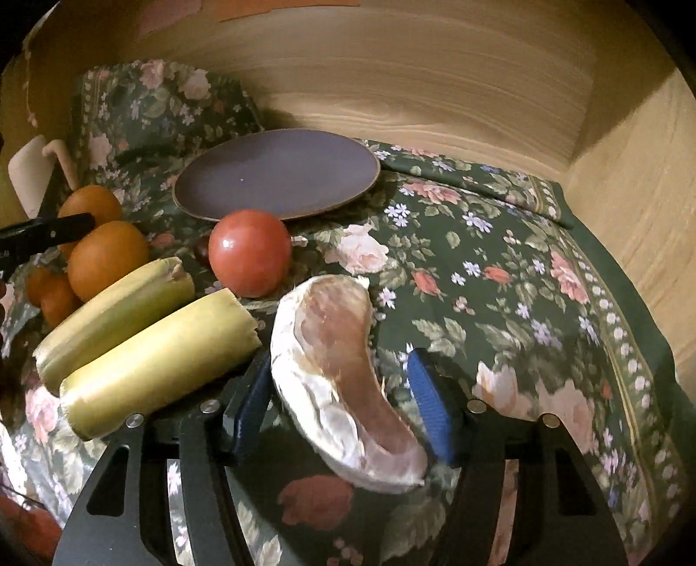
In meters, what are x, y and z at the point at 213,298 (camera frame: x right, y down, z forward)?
(-0.052, 0.004, 0.101)

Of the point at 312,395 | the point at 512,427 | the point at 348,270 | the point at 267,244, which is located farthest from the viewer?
the point at 348,270

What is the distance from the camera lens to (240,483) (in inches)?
3.03

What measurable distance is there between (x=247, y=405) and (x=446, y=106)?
13.85 inches

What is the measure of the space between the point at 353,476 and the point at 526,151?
38.4 centimetres

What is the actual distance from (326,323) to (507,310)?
4.50 inches

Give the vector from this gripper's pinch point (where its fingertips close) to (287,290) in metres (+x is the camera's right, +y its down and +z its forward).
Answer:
(-0.030, -0.036, 0.015)

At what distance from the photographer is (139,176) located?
9.52 inches

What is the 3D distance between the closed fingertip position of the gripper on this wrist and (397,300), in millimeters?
46

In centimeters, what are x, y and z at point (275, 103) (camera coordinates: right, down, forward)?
(-9.0, -26.0, 29.8)

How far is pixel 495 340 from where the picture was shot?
0.12m

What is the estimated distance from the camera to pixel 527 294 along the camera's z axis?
15.3cm

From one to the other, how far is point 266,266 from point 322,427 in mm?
77

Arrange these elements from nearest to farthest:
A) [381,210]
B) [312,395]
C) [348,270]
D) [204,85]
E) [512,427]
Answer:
1. [512,427]
2. [312,395]
3. [348,270]
4. [381,210]
5. [204,85]

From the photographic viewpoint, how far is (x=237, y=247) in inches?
4.61

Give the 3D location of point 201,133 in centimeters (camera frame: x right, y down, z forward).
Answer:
(-17.4, -19.7, 26.0)

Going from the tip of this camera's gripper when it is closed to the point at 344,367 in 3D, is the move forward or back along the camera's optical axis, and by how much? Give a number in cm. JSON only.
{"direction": "back", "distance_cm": 3.2}

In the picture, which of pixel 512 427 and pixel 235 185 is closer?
pixel 512 427

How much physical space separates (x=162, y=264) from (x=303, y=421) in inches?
4.04

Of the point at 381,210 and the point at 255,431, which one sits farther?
the point at 381,210

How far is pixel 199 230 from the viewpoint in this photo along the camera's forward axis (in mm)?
186

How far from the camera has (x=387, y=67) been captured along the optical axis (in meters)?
0.23

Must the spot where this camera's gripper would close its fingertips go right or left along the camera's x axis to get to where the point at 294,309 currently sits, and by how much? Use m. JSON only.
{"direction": "left", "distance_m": 0.019}

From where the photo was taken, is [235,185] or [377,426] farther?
[235,185]

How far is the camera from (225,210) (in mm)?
187

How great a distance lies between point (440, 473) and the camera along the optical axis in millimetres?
79

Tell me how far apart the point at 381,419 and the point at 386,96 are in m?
0.34
